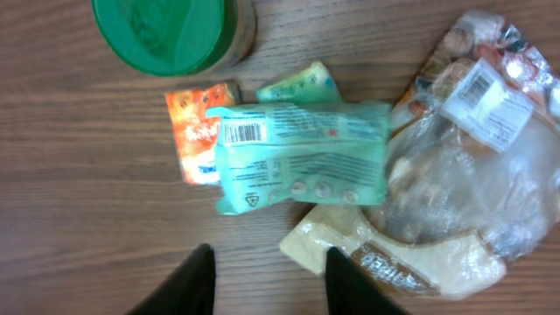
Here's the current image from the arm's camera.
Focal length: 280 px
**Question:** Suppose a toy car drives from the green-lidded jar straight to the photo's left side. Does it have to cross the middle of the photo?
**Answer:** no

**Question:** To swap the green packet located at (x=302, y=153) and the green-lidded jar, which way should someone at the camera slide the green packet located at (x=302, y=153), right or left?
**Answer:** left

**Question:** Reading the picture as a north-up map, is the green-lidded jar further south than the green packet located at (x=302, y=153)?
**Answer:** no

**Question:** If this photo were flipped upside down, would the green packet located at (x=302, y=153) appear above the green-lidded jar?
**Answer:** yes

